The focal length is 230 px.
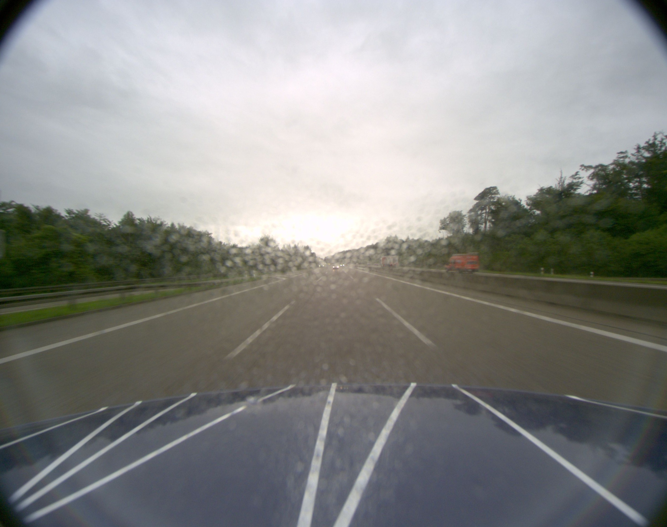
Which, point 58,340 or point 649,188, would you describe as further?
point 649,188

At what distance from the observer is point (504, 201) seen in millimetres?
74059

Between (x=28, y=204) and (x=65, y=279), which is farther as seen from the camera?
(x=28, y=204)

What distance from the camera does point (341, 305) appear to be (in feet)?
30.7

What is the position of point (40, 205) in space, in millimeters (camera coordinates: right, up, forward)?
(-40314, 8233, 32028)

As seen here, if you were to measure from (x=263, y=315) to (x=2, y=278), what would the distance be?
2482cm

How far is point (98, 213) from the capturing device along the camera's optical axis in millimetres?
37379

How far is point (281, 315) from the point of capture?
309 inches

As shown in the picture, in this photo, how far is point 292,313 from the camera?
26.8 feet

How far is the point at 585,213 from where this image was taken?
4758 cm

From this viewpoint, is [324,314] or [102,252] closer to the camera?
[324,314]

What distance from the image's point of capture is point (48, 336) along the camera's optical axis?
6.03 metres

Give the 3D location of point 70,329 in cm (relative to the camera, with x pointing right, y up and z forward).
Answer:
(-748, -180, 662)

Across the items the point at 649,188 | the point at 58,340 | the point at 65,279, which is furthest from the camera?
the point at 649,188

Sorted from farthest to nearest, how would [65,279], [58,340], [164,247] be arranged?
[164,247], [65,279], [58,340]

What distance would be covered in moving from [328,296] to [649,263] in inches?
1645

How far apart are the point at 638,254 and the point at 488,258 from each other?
759 inches

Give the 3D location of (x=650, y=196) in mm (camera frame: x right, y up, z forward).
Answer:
(66381, 14623, 49287)

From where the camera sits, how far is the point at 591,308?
22.3 ft

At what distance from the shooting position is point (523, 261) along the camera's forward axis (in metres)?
44.8

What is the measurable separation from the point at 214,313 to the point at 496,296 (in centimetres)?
1183

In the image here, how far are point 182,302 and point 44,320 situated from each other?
14.2 feet

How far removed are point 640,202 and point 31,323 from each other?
7663 cm
